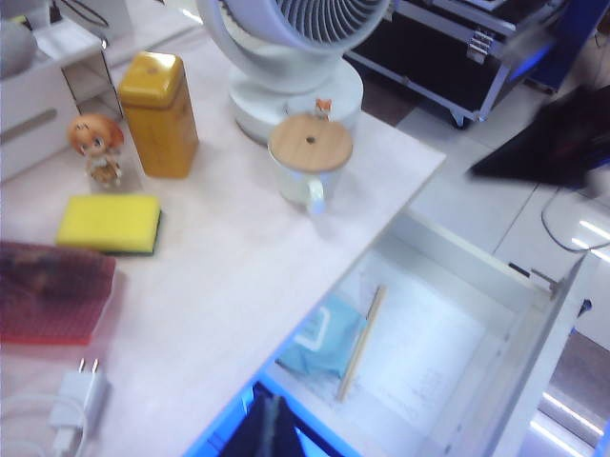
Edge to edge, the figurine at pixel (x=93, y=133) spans 5.0 cm.
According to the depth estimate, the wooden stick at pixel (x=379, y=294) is 68.6 cm from the camera.
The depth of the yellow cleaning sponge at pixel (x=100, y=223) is 49.8 cm.
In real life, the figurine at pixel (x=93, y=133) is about 8.8 cm long.
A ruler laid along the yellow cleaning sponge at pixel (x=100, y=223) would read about 10.4 cm.
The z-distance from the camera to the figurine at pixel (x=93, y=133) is 50.5 cm.
